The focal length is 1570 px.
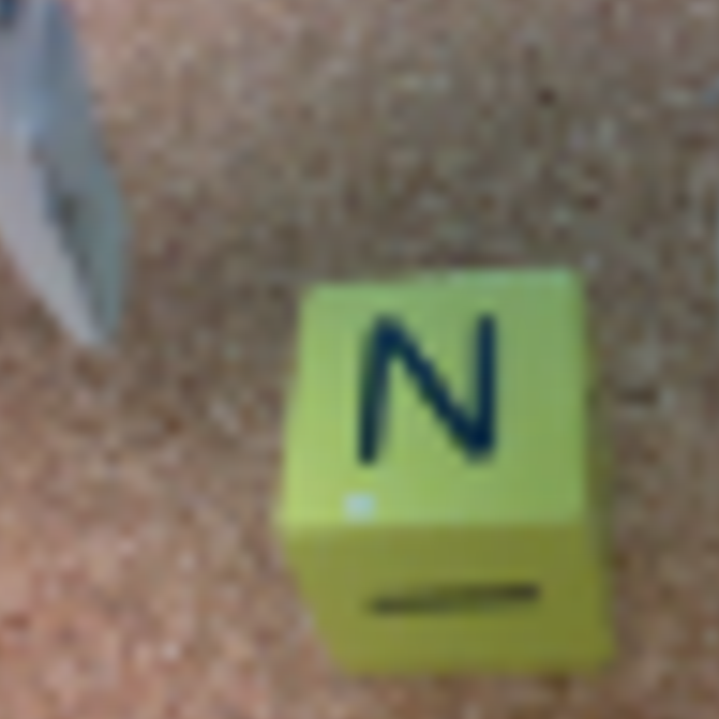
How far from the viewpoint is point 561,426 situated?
6.93 inches

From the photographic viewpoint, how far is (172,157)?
26.7 centimetres

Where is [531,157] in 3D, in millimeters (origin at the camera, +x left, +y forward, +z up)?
(-28, 251, 33)

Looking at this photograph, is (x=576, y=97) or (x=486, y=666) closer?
(x=486, y=666)

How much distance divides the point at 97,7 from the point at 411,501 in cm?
15.6

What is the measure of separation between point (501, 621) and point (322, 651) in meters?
0.028

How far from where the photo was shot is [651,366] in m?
0.222

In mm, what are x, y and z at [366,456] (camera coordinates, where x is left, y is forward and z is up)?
(-1, 179, -11)

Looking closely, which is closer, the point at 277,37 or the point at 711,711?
the point at 711,711

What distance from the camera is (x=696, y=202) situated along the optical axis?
0.239 metres

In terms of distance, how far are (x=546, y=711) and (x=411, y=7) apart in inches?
5.37

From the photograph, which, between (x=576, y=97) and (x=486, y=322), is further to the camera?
(x=576, y=97)

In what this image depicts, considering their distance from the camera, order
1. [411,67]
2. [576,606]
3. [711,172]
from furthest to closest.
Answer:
1. [411,67]
2. [711,172]
3. [576,606]

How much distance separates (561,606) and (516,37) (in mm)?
120

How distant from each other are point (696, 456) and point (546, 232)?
0.154 ft

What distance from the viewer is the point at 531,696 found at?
0.196m

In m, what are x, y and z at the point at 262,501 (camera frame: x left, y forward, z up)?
(0.013, 0.221, -0.020)

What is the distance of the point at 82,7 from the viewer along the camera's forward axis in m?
0.295

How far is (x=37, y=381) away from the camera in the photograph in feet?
0.795

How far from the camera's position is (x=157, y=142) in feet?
0.885

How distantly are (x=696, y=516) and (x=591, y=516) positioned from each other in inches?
1.32

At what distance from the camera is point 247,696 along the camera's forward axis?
20.4 centimetres

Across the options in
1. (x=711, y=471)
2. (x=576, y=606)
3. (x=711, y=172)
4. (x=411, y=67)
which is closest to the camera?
(x=576, y=606)
